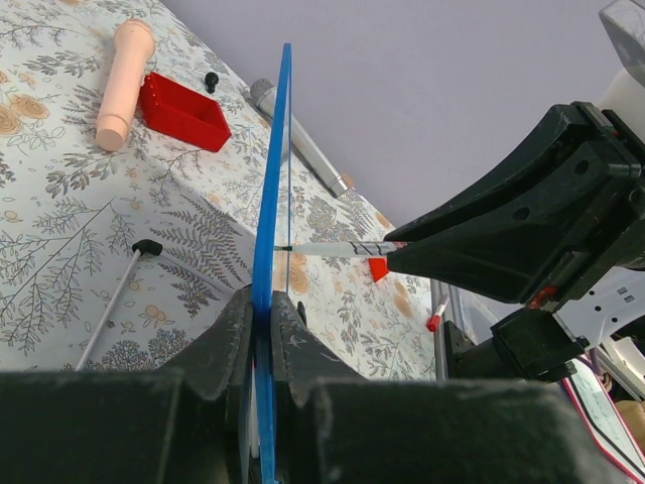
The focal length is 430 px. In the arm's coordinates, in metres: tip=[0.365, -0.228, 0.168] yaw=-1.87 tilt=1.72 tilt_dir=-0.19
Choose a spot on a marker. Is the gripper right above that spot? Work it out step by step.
Marker: pixel (358, 247)
Where the gripper would land: (84, 466)
Offset right in the image ≈ 0.083 m
Offset up in the image ≈ 0.102 m
Image right, in the arm's axes = (cos(yaw), sin(yaw)) = (cos(-1.87), sin(-1.87)) = (-0.295, -0.956)
Image up, in the arm's axes = (-sin(yaw), cos(yaw)) = (0.956, -0.295)
Move = offset right × image right + offset up × image up = 0.083 × (-0.295, -0.956) + 0.102 × (0.956, -0.295) = (0.073, -0.109) m
Goal = tip + move = (0.365, -0.228) + (0.073, -0.109) = (0.438, -0.337) m
Distance to move = √(0.073² + (-0.109)²) = 0.131 m
Lined up (within 0.02 m)? 0.131 ≥ 0.02, so no
